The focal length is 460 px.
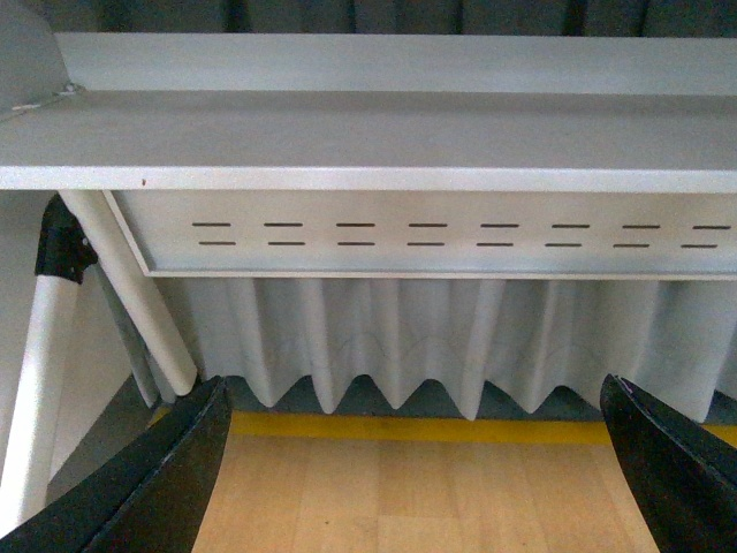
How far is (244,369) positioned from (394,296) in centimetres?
30.5

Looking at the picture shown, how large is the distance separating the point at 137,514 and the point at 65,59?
21.44 inches

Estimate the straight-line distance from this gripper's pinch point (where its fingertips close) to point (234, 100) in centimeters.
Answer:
46.9

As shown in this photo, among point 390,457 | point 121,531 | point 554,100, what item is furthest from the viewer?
point 390,457

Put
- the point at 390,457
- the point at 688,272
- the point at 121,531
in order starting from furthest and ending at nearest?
the point at 390,457 > the point at 688,272 > the point at 121,531

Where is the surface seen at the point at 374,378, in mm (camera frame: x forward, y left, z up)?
(793, -11, -164)

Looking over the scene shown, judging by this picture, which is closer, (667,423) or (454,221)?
(667,423)

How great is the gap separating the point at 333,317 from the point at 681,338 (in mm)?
518

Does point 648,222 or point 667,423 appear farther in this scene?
point 648,222

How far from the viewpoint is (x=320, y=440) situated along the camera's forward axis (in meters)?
0.778

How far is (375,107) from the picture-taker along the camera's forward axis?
1.634 ft

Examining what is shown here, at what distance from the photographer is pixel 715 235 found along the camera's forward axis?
0.582 meters

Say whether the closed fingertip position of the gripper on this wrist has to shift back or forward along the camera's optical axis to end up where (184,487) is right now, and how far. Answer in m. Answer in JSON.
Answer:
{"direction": "back", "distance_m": 0.023}

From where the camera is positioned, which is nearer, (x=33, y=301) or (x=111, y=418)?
(x=33, y=301)

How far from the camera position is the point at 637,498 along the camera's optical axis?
0.086m

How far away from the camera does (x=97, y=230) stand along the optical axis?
0.527 m

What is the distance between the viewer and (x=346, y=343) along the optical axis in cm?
75.9

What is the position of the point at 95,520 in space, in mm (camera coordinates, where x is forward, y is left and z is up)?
(61, 37, -32)

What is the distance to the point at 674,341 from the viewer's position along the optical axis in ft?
2.230

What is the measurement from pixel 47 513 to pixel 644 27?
644 mm

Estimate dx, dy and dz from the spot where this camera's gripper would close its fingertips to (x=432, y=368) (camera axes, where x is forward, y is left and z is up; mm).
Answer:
(681, -100, -123)

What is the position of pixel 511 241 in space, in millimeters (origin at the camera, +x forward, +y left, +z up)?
(582, -182, 53)

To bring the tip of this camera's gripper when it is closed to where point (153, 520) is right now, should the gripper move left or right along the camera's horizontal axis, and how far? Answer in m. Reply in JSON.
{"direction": "left", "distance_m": 0.042}

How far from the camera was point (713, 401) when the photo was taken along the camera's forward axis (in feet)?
2.396

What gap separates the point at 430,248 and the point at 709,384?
0.419 meters

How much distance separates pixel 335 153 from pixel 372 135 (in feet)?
0.212

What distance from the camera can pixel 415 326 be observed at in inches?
28.88
